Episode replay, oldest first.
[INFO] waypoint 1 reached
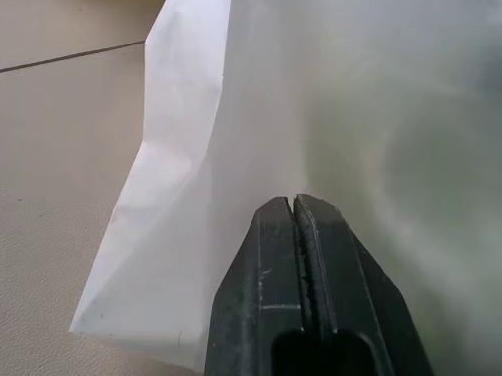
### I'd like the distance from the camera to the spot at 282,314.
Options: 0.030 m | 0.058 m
0.058 m

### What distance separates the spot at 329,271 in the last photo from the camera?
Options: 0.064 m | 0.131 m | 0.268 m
0.064 m

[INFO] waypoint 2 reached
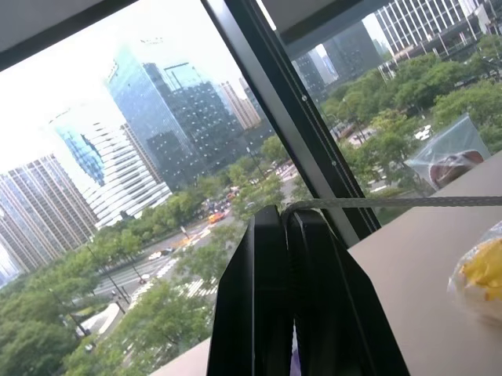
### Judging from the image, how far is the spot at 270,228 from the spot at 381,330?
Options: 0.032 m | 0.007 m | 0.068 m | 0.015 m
0.032 m

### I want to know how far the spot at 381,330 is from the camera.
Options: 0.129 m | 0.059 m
0.059 m

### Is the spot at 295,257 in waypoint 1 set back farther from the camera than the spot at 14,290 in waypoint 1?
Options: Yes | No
No

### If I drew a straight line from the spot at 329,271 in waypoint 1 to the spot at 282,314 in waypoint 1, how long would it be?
0.011 m

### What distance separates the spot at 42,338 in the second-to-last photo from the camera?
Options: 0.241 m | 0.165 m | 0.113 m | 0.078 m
0.113 m

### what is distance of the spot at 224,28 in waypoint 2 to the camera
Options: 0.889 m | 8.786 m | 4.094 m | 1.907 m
0.889 m

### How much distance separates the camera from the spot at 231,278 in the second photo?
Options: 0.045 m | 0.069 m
0.069 m

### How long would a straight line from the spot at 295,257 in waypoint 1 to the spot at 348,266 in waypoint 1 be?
0.009 m

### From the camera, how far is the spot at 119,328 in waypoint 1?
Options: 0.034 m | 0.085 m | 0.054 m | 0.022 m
0.085 m

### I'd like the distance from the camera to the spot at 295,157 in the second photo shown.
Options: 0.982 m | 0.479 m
0.982 m

